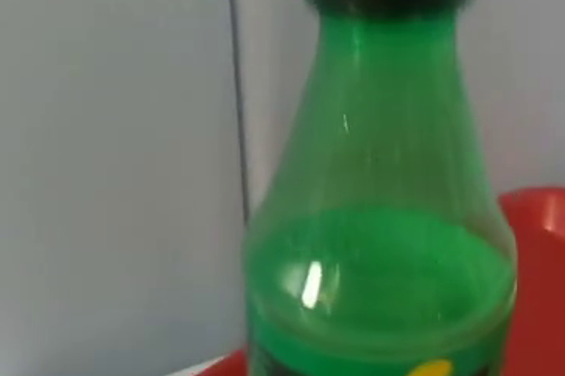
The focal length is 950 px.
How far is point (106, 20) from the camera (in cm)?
36.2
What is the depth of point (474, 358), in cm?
20.9
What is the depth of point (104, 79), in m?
0.375
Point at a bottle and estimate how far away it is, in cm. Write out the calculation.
Position in the image: (381, 252)
Edge pixels: (245, 275), (514, 275)
Apparent span = 514 − 245 = 269 px
Actual span ≈ 6.0 cm
Depth = focal length × actual span / apparent span = 950 × 6.0 / 269 = 21.2 cm
